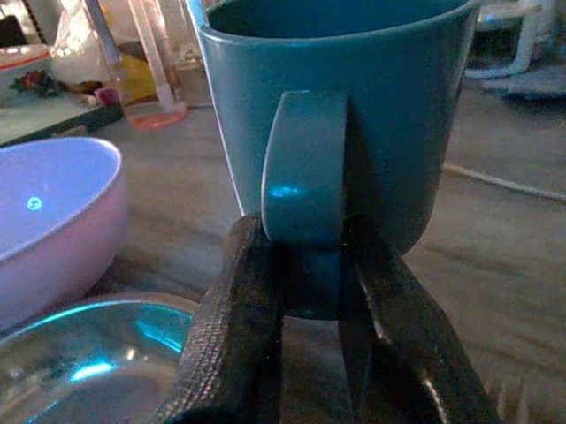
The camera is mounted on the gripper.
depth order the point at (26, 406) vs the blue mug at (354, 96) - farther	the point at (26, 406)
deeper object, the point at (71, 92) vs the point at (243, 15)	the point at (71, 92)
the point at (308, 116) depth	7.5 centimetres
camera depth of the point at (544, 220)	20.4 centimetres
